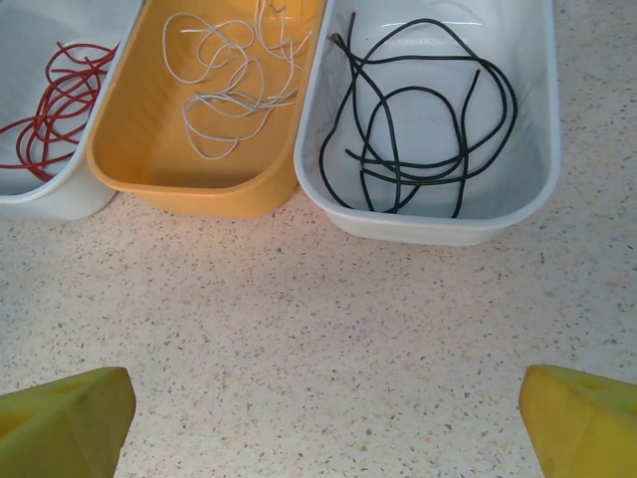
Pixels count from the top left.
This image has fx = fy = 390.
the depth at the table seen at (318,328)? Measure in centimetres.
approx. 27.9 cm

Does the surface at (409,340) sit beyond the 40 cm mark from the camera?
no

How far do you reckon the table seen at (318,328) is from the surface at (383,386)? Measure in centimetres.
approx. 5.9 cm

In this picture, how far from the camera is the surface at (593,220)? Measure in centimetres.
approx. 27.6 cm

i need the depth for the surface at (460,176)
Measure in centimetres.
approx. 29.1 cm

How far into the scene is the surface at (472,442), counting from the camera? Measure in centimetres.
approx. 23.8 cm

